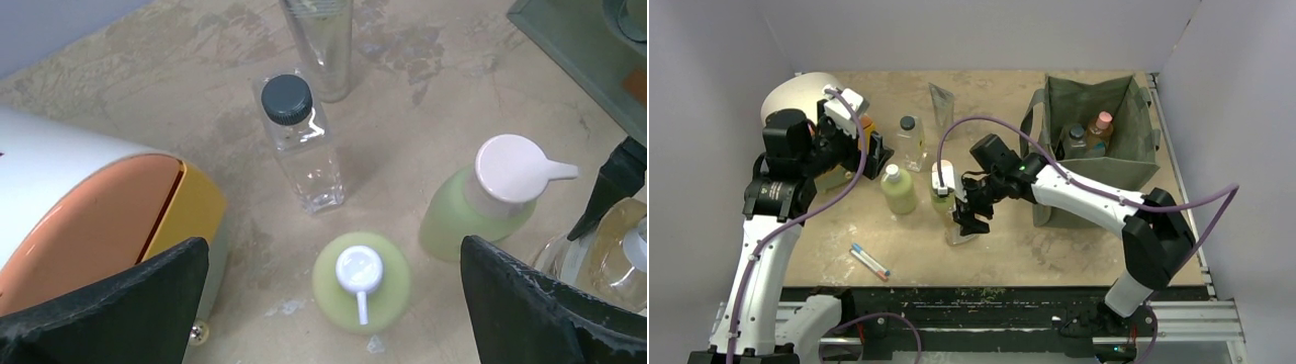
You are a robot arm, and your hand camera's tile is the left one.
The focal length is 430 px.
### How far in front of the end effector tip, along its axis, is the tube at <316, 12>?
about 27.9 centimeters

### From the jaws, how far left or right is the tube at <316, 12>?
left: 2.5 centimeters

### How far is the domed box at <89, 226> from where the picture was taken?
about 22.3 centimeters

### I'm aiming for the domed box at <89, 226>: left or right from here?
left

